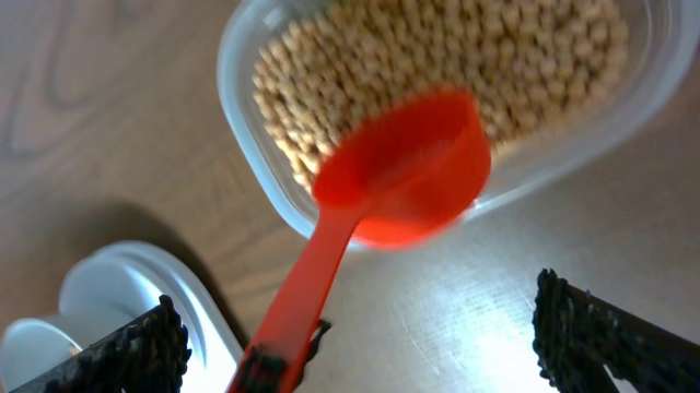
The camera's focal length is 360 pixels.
quick check: the bowl near [664, 26] left or right of the tool tip
1: left 2: right
-> 2
Along the gripper's pointing direction, would the bowl near [664, 26] lie beyond a 0.1 m advance?
1: No 2: Yes
-> 1
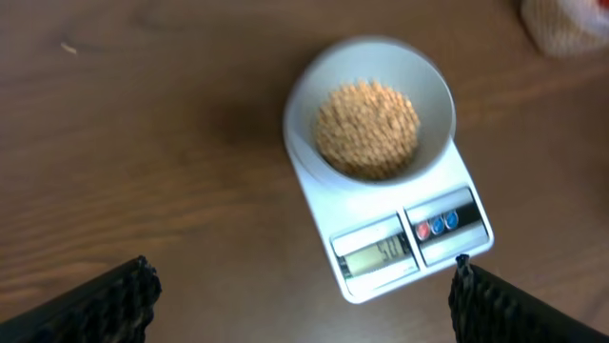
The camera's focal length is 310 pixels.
quick check: the scale near [404, 222] left or right of the tool tip
1: right 2: left
-> 1
Along the gripper's pointing direction, would the bowl near [366, 58] lie beyond a 0.36 m advance?
1: No 2: Yes
-> 1
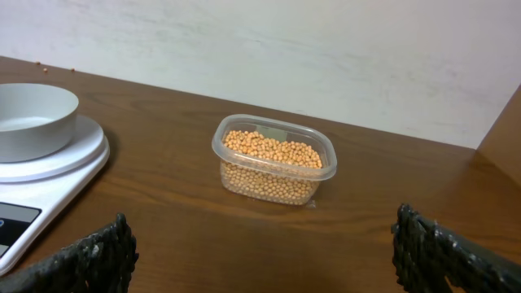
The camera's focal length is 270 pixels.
quick check: the white scale near [42, 182] left or right of the tool tip
1: right 2: left
-> 2
Along the gripper's pointing direction, would the round bowl near [38, 106] lie beyond a 0.14 m advance?
1: Yes 2: No
-> 1
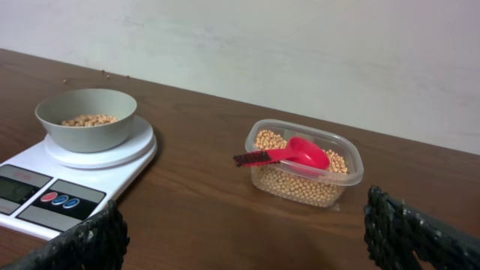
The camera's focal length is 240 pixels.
quick check: the round bowl near [84, 101] left or right of the tool tip
1: right 2: left
-> 2
Along the gripper's pointing direction, would the red scoop near [302, 152] lie beyond a 0.5 m advance?
1: No 2: Yes
-> 1
